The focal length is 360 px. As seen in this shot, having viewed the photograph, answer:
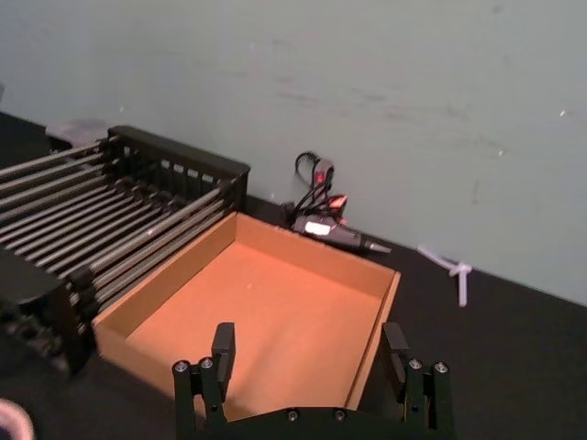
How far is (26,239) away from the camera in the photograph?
0.38 meters

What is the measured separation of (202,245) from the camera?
37.6 centimetres

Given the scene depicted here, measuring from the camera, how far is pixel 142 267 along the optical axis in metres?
0.32

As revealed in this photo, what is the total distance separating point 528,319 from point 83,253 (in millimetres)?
481

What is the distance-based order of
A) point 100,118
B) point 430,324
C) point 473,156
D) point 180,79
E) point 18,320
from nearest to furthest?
point 18,320
point 430,324
point 473,156
point 180,79
point 100,118

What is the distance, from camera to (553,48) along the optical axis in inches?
12.87

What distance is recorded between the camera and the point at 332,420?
11.9 cm

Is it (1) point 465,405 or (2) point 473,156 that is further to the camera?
(2) point 473,156

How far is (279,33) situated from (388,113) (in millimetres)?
162

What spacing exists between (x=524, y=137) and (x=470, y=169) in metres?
0.06

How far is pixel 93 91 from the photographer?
0.61 m

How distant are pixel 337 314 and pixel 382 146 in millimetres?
208

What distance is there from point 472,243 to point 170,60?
0.48 meters

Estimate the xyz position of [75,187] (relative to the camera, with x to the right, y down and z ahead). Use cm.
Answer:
(-27.7, -4.8, 45.1)

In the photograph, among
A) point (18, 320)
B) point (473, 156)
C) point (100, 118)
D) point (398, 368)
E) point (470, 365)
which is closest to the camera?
point (398, 368)

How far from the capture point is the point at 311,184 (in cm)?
46.8

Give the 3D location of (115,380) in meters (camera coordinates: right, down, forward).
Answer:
(-0.139, 0.119, 0.274)

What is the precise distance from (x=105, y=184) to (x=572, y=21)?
0.55 meters

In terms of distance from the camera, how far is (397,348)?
6.47 inches

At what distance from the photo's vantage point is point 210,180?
559 millimetres

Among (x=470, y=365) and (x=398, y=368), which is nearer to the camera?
(x=398, y=368)

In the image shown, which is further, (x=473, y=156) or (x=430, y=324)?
(x=473, y=156)

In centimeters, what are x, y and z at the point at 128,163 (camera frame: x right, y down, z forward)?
(-23.3, -8.7, 50.2)
